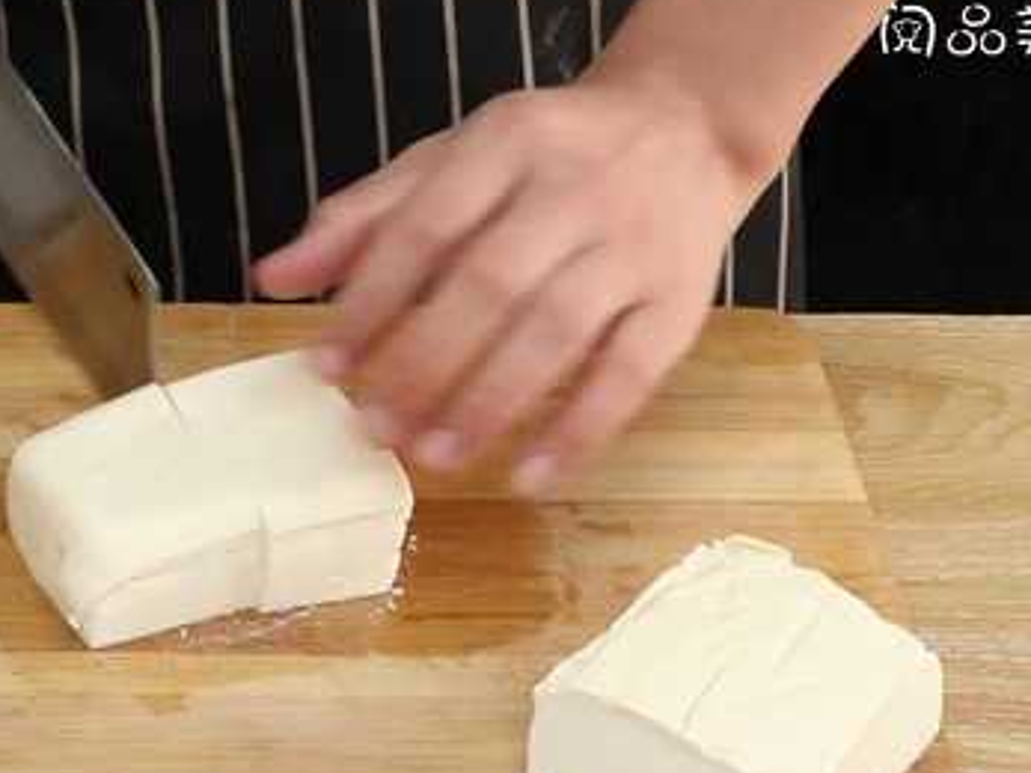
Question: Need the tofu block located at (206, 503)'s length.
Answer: Around 10.5 centimeters

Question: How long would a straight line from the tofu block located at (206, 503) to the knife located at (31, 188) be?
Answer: Around 11.9 centimeters

